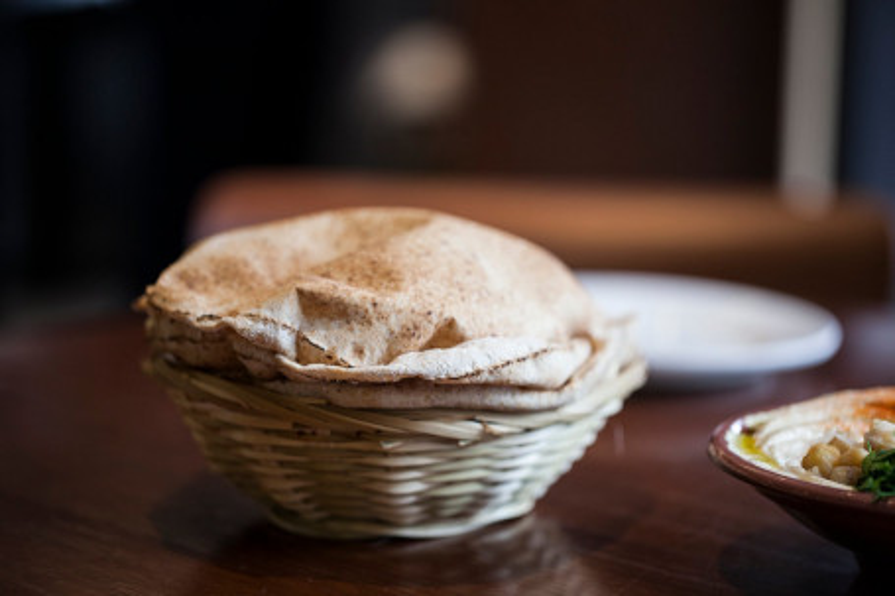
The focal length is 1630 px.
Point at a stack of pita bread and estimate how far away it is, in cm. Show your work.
Position in the image: (384, 366)
Edges: (152, 343), (628, 394)
Size in the image = √((628 - 152)² + (394 - 343)²) = 479 px
Physical size ≈ 19.3 cm
Depth = focal length × physical size / size in the image = 1630 × 19.3 / 479 = 65.7 cm
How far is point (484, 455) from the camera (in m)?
0.658
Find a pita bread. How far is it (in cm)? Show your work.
Position in the image: (380, 307)
Edges: (144, 296), (624, 335)
Size in the image = √((624 - 144)² + (335 - 296)²) = 482 px
Physical size ≈ 19.5 cm
Depth = focal length × physical size / size in the image = 1630 × 19.5 / 482 = 65.9 cm
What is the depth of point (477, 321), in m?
0.653
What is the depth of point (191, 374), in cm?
66.3
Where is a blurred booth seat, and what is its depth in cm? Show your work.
Position in the image: (608, 223)
Edges: (207, 187), (886, 252)
Size in the image = √((886 - 207)² + (252 - 187)²) = 682 px
Physical size ≈ 74.1 cm
Depth = focal length × physical size / size in the image = 1630 × 74.1 / 682 = 177.1 cm
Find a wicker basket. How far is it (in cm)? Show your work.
Position in the image: (386, 457)
Edges: (201, 445), (579, 457)
Size in the image = √((579 - 201)² + (457 - 445)²) = 378 px
Physical size ≈ 15.3 cm
Depth = focal length × physical size / size in the image = 1630 × 15.3 / 378 = 66.0 cm
